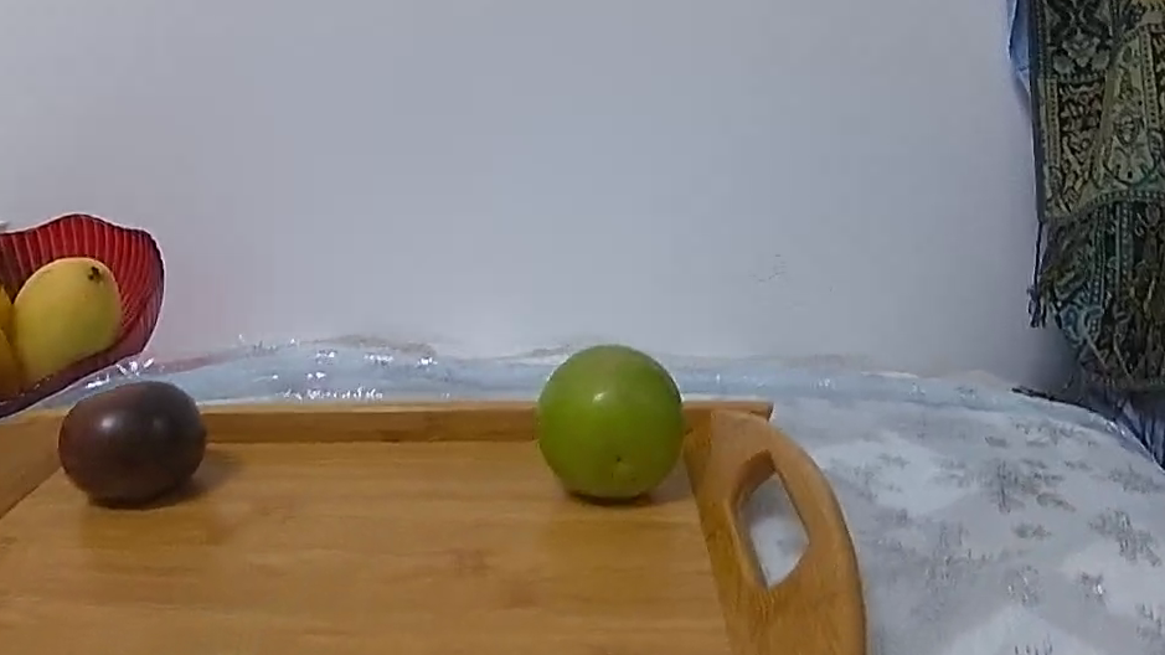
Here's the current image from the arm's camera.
[request] How far into the scene is the dark purple fruit seen at [128, 445], counting from the camera? Answer in a sentence.
[reply] I'd estimate 35 cm.
[request] I'm curious how wide the green fruit seen at [611, 406] is. Tell me briefly.
[reply] Best guess: 5 cm.
